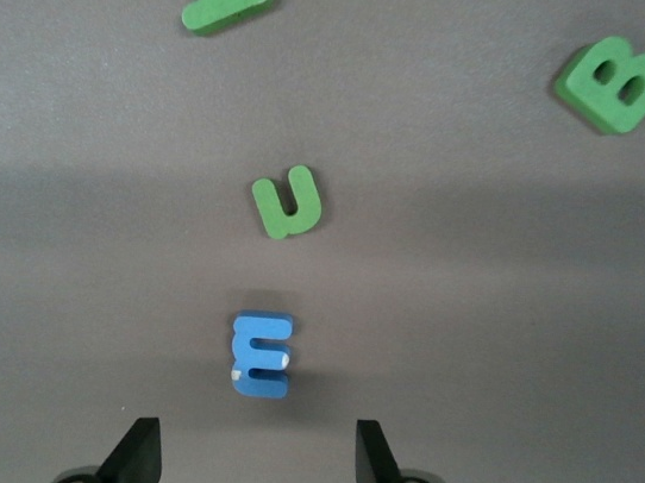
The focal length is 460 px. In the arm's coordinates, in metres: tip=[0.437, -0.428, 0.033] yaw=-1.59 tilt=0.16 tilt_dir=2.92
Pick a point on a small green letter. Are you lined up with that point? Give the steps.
Small green letter: at (613, 86)
Spot straight below the gripper: (265, 398)
Offset right in the picture ≈ 0.123 m
Offset up in the picture ≈ 0.124 m
Picture right, in the arm's axes = (cos(yaw), sin(yaw)) = (cos(-1.59), sin(-1.59)) = (-0.019, -1.000)
Picture up, in the arm's axes = (-sin(yaw), cos(yaw)) = (1.000, -0.019)
Move = offset right · picture right + offset up · picture up = 0.123 · (-0.019, -1.000) + 0.124 · (1.000, -0.019) = (0.122, -0.125) m
Goal = tip + move = (0.437, -0.428) + (0.122, -0.125) = (0.559, -0.553) m
Distance to move = √(0.122² + (-0.125)²) = 0.175 m
Lined up (within 0.02 m)? 0.175 ≥ 0.02, so no
